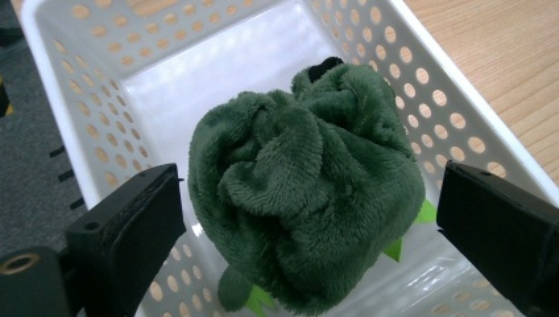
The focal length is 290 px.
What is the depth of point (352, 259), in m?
0.105
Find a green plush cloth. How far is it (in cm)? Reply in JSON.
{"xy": [306, 198], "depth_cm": 10.2}
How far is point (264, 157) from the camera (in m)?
0.110
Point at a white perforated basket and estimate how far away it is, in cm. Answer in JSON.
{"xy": [462, 124], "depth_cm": 13.6}
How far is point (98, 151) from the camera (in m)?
0.139
